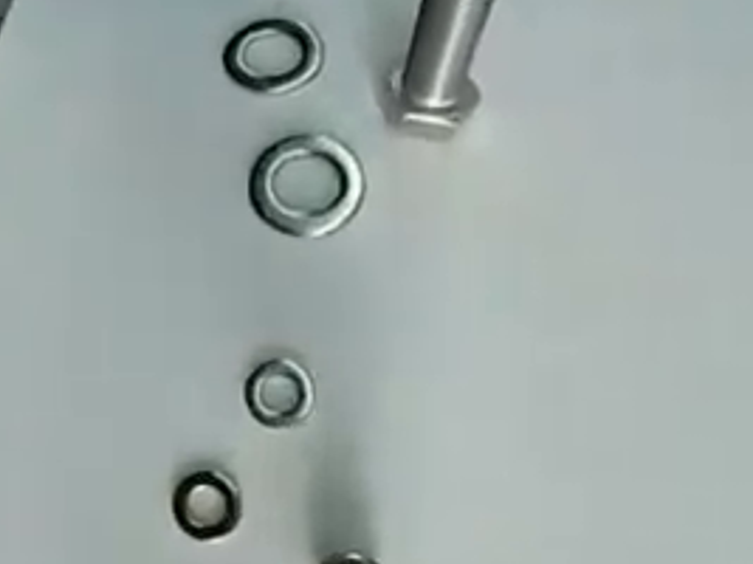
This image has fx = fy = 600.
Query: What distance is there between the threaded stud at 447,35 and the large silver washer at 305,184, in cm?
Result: about 6.4 cm
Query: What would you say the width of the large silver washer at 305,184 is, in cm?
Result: about 3.6 cm
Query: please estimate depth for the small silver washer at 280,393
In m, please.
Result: about 0.168 m
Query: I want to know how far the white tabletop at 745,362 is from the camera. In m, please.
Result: about 0.177 m
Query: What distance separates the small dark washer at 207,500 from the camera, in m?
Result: about 0.160 m
